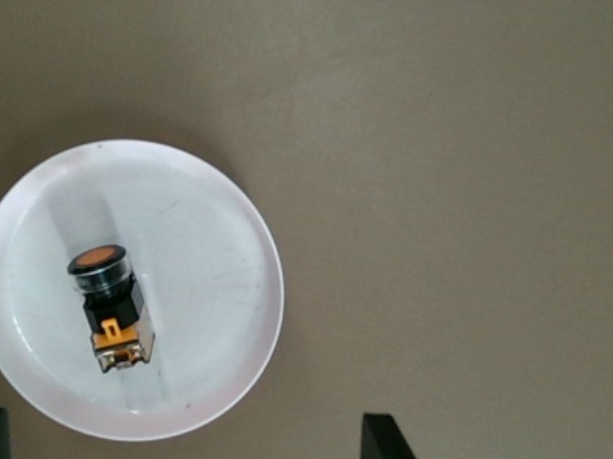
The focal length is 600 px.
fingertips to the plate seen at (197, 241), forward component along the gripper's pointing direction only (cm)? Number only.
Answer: 21
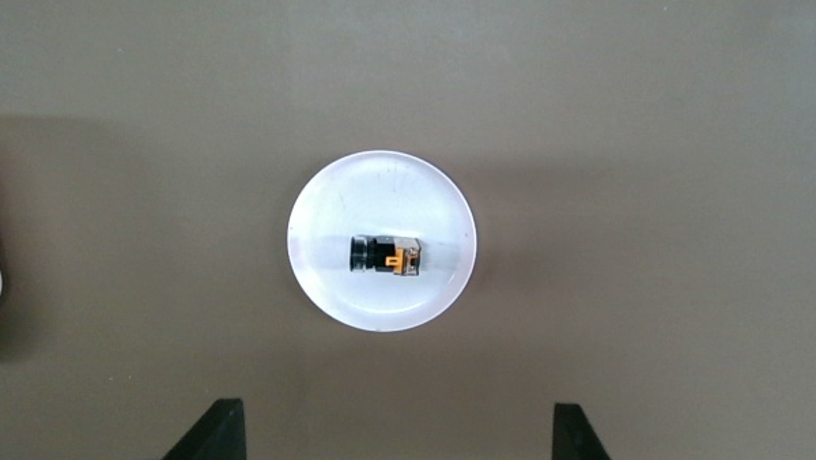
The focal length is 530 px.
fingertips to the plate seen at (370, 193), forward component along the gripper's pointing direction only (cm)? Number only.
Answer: 37
